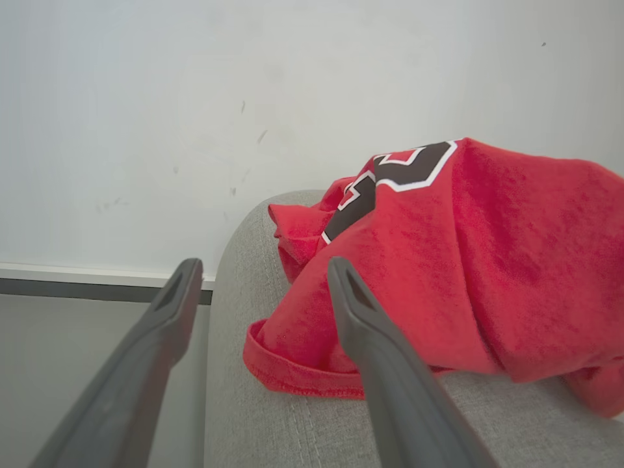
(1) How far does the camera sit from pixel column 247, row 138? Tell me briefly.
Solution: I'd say 17.7 in.
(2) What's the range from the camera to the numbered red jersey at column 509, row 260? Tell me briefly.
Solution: Its depth is about 5.6 in.
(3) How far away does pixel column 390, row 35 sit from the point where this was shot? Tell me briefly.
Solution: Roughly 16.7 in from the viewpoint.
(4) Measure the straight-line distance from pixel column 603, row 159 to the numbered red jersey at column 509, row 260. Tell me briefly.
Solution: roughly 25.1 in
